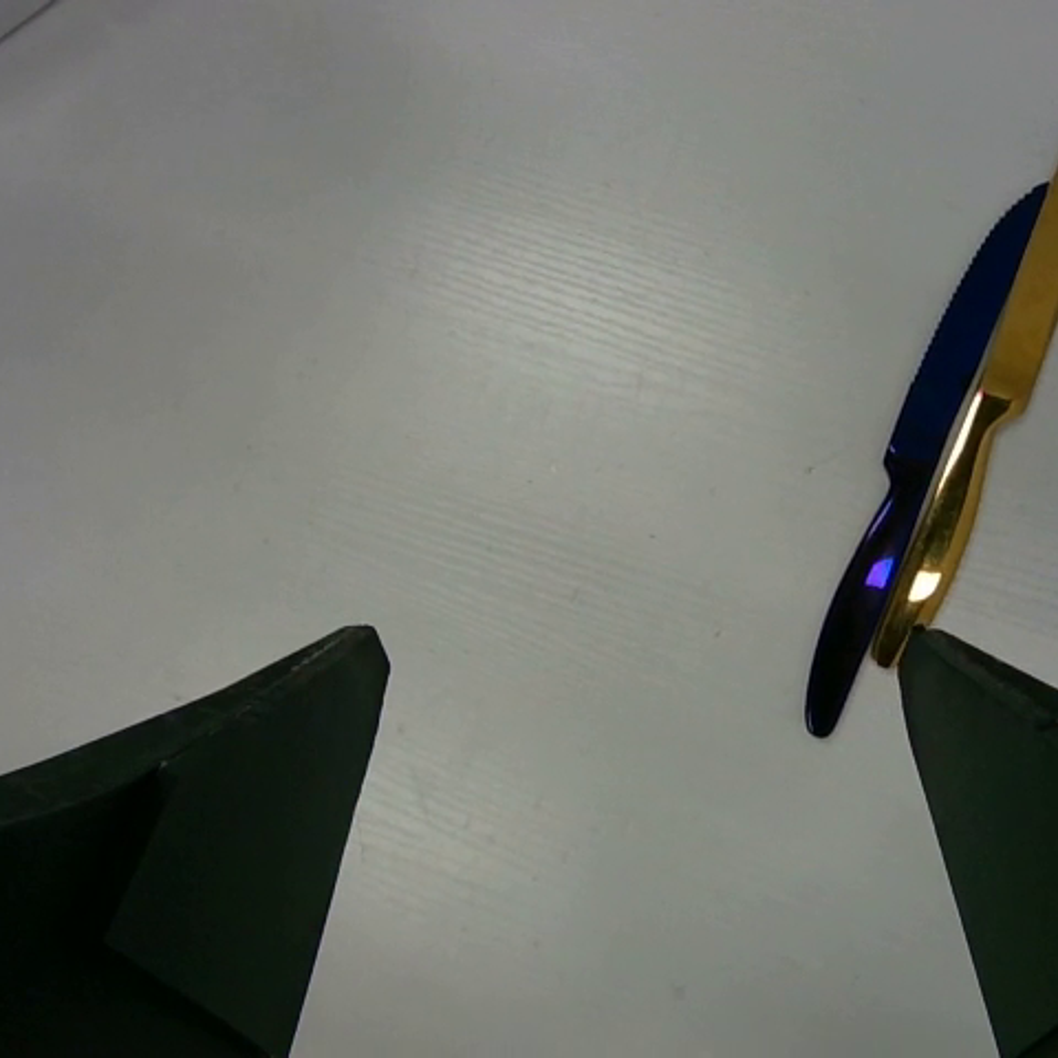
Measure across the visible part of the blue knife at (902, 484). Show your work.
Physical size ≈ 20.0 cm
Edges: (808, 728), (1009, 210)
Size in the image = √((1009 - 808)² + (728 - 210)²) = 556 px
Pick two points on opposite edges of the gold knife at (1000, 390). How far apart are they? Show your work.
Physical size ≈ 1.9 cm
Edges: (977, 381), (1029, 401)
Size in the image = √((1029 - 977)² + (401 - 381)²) = 56 px
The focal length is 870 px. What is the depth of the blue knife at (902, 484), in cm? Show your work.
Distance from the camera = focal length × physical size / size in the image = 870 × 20.0 / 556 = 31.3 cm
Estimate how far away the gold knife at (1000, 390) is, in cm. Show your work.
Distance from the camera = focal length × physical size / size in the image = 870 × 1.9 / 56 = 29.5 cm
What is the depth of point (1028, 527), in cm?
30.5
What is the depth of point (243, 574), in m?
0.344
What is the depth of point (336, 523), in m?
0.340
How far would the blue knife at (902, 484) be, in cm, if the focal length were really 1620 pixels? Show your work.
Distance from the camera = focal length × physical size / size in the image = 1620 × 20.0 / 556 = 58.3 cm
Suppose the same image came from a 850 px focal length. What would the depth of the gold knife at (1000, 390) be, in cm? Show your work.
Distance from the camera = focal length × physical size / size in the image = 850 × 1.9 / 56 = 28.8 cm
